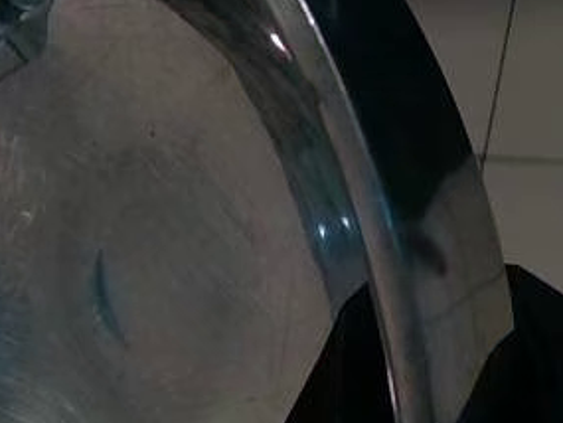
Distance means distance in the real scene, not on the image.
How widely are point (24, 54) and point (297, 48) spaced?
8.6 cm

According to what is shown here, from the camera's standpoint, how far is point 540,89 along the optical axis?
81.8 cm

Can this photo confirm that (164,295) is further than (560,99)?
No

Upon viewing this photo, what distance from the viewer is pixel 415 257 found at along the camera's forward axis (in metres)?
0.07

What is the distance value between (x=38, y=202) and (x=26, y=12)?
32mm

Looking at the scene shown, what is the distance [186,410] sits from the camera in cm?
13.0

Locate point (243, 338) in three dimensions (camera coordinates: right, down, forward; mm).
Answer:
(-5, 19, 121)

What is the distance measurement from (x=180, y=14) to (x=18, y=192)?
0.05m

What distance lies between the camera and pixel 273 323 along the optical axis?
11.7 cm

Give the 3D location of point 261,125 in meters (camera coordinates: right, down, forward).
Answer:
(-0.003, -0.012, 0.111)

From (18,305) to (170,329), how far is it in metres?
0.04

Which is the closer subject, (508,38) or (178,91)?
(178,91)

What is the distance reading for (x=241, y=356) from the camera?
12.2cm

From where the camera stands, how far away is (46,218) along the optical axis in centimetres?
14.4

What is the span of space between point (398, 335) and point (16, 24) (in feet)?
0.32

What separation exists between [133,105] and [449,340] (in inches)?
2.93

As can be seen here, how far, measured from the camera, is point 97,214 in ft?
0.45

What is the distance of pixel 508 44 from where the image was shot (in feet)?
2.80

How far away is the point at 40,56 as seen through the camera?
5.37 inches

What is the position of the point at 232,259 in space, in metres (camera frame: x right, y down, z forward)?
(-0.007, 0.007, 0.120)

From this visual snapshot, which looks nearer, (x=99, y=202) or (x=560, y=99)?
(x=99, y=202)
